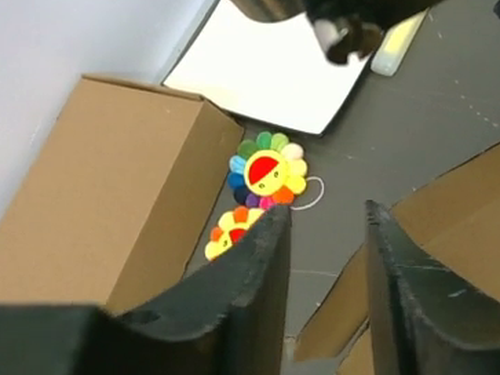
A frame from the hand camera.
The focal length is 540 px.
Q1. Could a small leftward step, from the camera's view, help line the gripper up with the orange flower toy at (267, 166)?
A1. Yes.

Q2. If you covered the left half of this photo with your hand, would most of the paper box at (102, 224) still be visible?
A2. No.

Q3. Moving the paper box at (102, 224) away from the photo's centre by pulling: which side is the puller on, right or left?
A3. Left.

